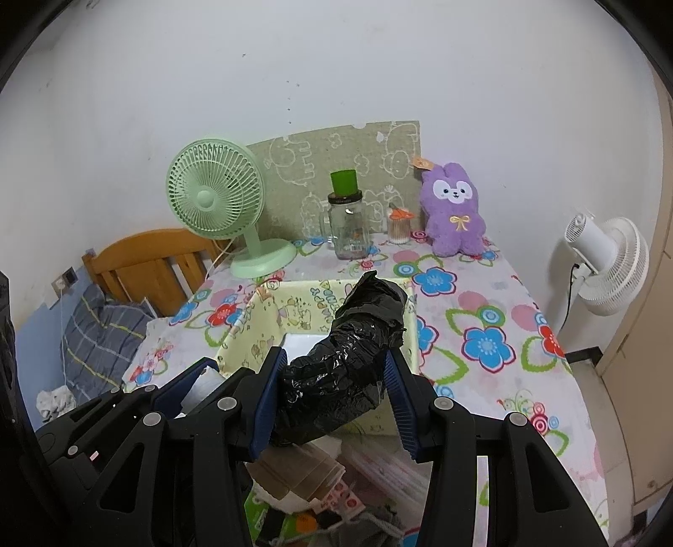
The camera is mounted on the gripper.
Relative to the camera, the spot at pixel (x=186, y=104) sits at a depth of 49.6 centimetres.
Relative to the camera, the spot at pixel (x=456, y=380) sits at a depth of 27.7 centimetres.
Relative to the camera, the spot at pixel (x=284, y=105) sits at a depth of 50.2 centimetres.
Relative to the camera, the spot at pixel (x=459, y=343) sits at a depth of 32.2 centimetres.
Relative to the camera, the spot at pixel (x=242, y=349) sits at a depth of 27.8 centimetres.
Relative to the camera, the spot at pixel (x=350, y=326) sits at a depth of 11.1 centimetres.
